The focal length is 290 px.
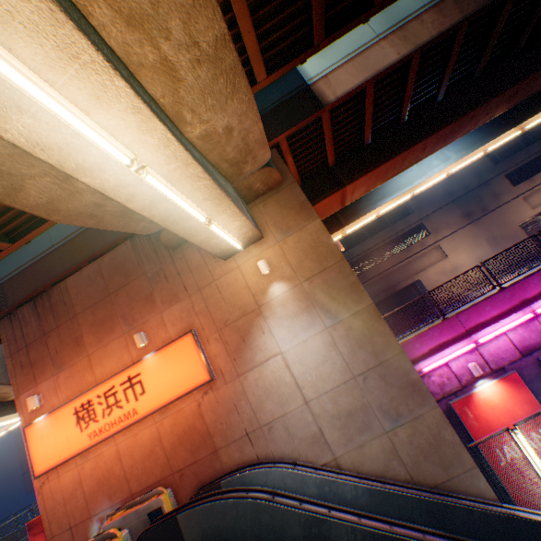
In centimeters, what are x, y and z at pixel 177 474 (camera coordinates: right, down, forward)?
(-271, 595, 880)

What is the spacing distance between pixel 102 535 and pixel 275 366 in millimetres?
5296

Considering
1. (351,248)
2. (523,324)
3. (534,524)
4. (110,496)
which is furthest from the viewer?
(351,248)

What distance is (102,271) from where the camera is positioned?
35.1 ft

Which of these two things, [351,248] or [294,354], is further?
[351,248]

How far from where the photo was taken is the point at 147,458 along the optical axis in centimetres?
909

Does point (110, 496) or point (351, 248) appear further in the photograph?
point (351, 248)

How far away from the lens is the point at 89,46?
2.95 metres

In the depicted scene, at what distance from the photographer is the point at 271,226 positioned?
9495 millimetres

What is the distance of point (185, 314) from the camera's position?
965cm

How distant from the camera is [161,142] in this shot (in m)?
4.38

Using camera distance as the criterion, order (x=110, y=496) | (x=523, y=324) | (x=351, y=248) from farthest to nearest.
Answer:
(x=351, y=248) → (x=523, y=324) → (x=110, y=496)

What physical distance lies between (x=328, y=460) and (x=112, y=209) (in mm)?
8184

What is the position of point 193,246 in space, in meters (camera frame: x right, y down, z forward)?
(-2.61, -0.82, 10.03)

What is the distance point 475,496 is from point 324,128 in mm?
11633

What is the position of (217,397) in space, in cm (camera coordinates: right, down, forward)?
(-159, 379, 893)

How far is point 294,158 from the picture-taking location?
1199 cm

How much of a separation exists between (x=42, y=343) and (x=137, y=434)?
4.96 m

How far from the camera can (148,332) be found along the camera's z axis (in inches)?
387

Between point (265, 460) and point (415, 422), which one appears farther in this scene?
point (265, 460)

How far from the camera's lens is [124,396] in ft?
30.9

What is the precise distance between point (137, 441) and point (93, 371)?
274 cm

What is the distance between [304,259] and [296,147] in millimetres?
5204
